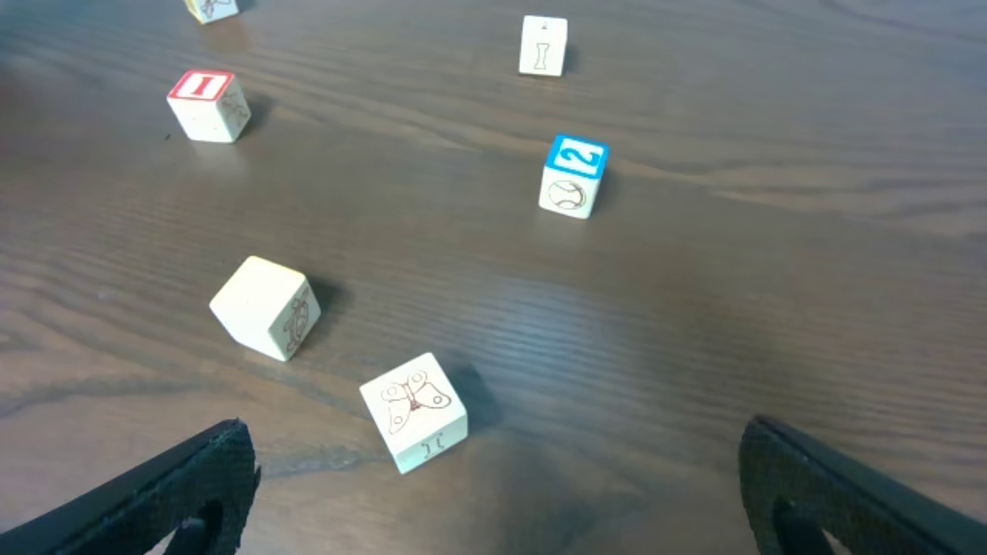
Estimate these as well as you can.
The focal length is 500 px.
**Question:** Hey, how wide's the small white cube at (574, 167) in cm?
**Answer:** About 2.8 cm.

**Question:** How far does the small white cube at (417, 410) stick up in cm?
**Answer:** About 2.9 cm.

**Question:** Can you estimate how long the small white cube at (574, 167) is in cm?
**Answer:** About 4.1 cm.

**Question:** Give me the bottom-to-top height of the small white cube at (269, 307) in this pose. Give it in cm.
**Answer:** About 3.1 cm.

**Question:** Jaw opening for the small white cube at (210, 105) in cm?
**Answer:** About 3.9 cm.

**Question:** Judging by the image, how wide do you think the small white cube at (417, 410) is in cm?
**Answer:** About 3.0 cm.

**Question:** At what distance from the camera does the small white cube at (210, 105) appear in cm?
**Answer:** About 28.2 cm.

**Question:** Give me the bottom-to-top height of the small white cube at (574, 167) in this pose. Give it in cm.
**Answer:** About 3.5 cm.

